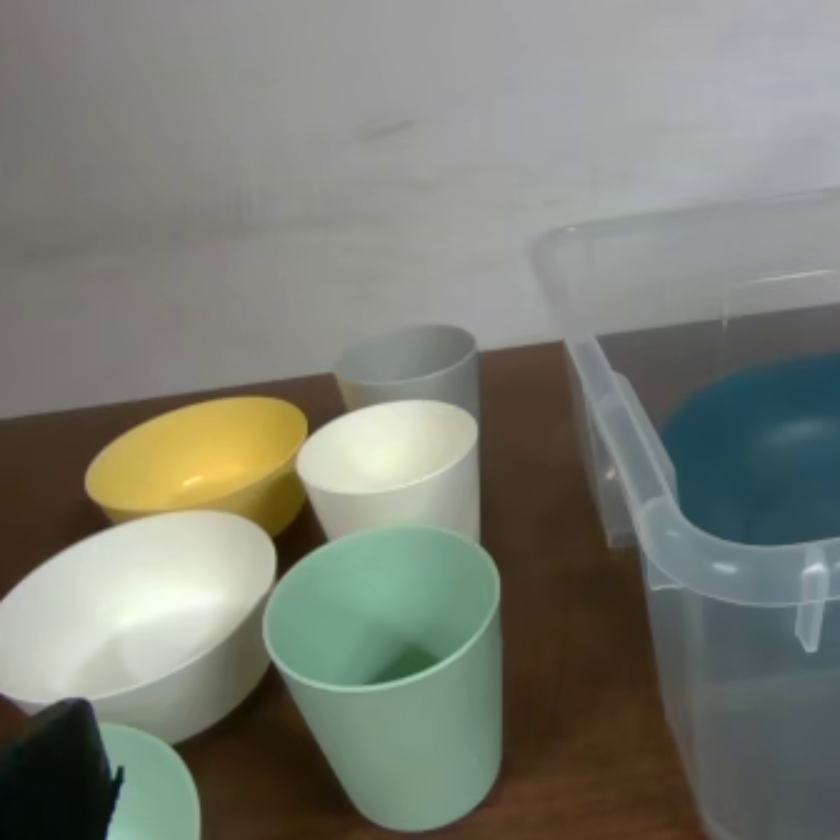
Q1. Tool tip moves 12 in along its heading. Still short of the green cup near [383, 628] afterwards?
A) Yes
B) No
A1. B)

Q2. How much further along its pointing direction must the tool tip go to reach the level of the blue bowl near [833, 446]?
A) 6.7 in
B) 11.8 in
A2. B)

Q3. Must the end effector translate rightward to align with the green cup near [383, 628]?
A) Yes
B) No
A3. B)

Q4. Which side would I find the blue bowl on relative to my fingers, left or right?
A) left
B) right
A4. B)

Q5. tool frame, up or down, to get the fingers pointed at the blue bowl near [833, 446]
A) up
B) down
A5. B)

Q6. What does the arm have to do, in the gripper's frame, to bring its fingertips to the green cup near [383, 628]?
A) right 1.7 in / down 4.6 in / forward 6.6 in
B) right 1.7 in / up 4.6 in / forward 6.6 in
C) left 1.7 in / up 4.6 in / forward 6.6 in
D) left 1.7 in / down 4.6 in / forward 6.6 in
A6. D)

